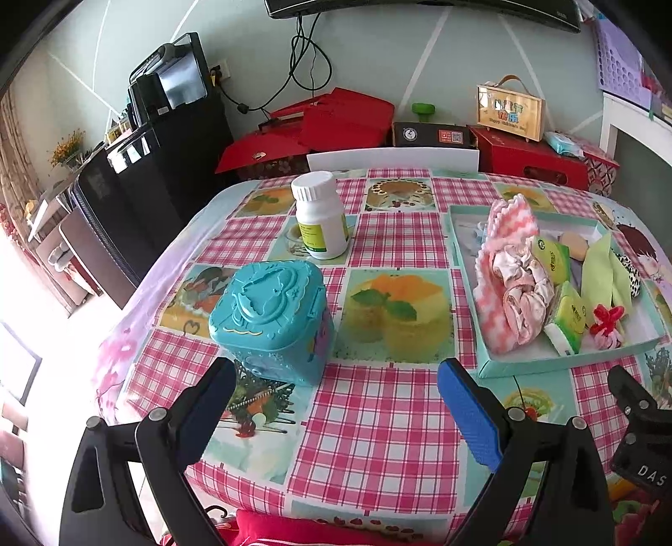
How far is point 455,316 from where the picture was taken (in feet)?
0.768

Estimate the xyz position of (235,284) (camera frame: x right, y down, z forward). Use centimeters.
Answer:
(-8.1, -0.3, 19.8)

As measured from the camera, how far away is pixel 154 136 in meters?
0.475

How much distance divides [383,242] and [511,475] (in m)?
0.313

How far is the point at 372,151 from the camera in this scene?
0.518 m

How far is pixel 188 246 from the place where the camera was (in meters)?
0.416

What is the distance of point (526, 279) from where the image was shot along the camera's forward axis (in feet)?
0.619

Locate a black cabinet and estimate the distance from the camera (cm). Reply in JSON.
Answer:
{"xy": [139, 181], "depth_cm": 62.4}

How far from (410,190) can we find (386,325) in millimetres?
280

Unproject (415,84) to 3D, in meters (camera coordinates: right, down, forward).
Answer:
(0.252, -0.639, 0.588)

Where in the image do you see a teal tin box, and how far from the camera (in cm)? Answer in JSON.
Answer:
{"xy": [271, 319], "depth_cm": 16.3}

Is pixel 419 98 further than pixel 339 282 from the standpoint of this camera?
Yes

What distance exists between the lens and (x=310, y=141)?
21.56 inches

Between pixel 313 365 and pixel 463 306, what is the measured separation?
0.160 m

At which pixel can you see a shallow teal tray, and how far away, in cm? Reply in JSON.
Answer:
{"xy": [525, 370], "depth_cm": 16.6}

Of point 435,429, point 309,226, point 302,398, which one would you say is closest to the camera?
point 435,429

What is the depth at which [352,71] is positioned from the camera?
23.49 inches

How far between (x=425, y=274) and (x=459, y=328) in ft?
0.258

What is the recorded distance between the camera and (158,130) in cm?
47.7

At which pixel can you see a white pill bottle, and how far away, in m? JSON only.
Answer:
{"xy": [321, 216], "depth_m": 0.279}

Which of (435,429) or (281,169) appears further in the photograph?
(281,169)
